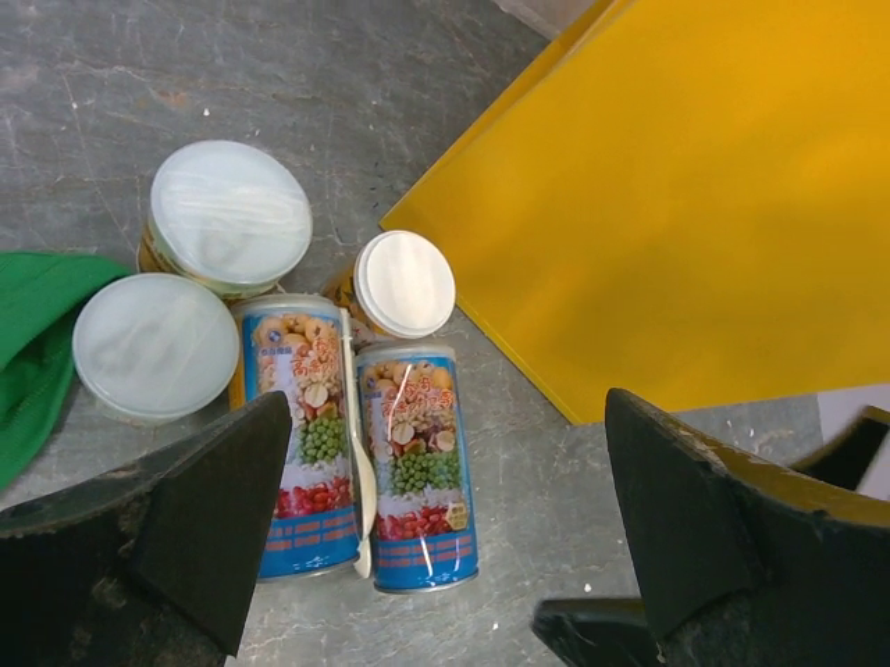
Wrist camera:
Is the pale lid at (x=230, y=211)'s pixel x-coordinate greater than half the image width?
no

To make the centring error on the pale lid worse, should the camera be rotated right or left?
right

